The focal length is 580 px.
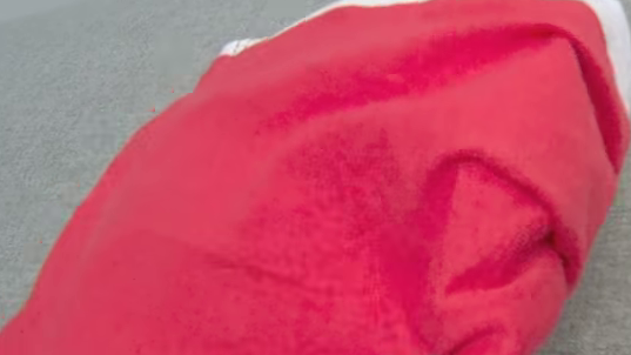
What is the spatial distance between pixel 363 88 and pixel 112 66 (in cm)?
22.8

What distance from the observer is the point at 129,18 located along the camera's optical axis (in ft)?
1.190

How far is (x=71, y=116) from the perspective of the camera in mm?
307

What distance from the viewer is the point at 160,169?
15.1cm

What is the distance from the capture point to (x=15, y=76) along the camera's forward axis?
37.6cm

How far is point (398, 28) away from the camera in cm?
12.7

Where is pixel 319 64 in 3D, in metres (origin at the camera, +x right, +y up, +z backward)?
(0.001, 0.023, -0.132)

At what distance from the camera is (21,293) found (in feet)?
0.776

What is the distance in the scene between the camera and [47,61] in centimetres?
36.9

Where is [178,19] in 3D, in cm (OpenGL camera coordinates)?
(-6.4, 7.4, -33.4)

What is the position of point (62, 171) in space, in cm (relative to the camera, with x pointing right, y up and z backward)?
(-10.3, 0.0, -27.8)

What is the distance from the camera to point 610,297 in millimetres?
128

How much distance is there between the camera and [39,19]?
0.431 metres
